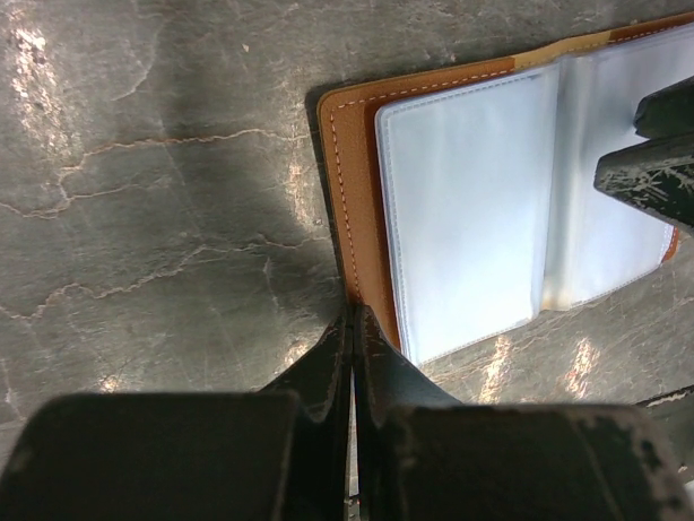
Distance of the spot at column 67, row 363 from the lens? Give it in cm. Close to 12.4 centimeters.
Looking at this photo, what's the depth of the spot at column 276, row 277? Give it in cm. About 13.6 centimeters.
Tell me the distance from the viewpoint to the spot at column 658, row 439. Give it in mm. The camera is 31 millimeters from the spot at column 658, row 439.
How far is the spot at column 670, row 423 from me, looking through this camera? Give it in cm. Roughly 29.4 centimeters.
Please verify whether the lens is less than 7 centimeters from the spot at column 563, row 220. no
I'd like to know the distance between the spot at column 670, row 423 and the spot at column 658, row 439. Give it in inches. I get 13.5 inches.
